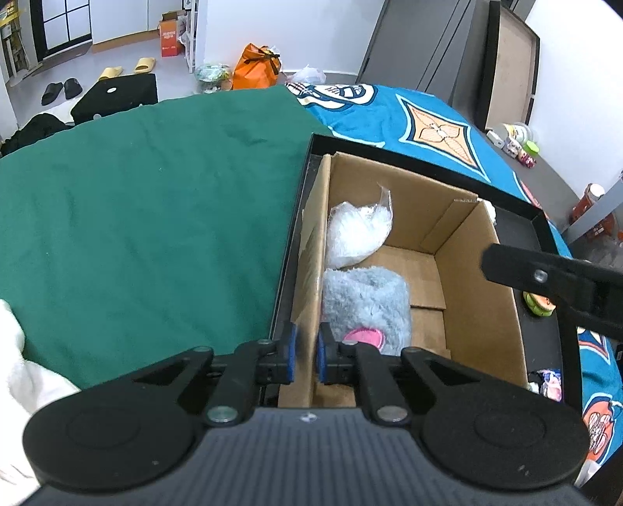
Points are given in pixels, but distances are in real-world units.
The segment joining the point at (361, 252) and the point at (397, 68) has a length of 139.8 cm.
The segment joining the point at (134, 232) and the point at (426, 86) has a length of 132.0 cm.
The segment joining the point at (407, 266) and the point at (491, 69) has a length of 66.5 cm.
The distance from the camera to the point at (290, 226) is 26.8 cm.
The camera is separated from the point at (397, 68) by 116.7 cm.
